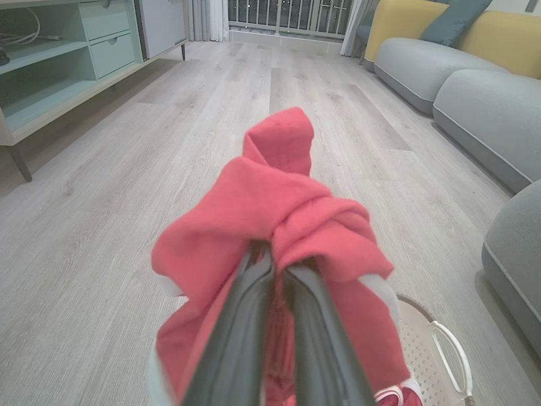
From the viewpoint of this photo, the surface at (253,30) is 381.4 cm away.
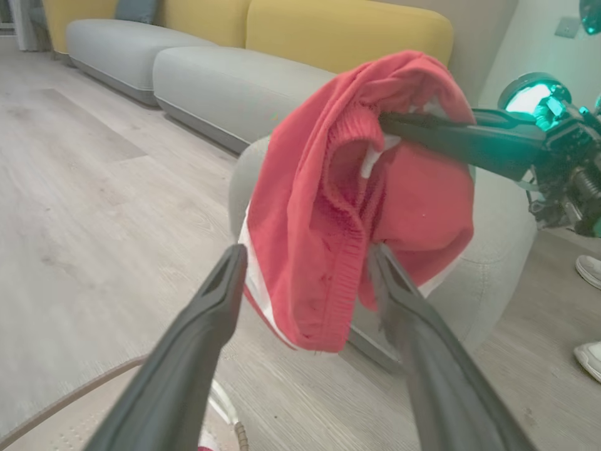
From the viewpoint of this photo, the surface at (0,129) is 138.1 cm away.
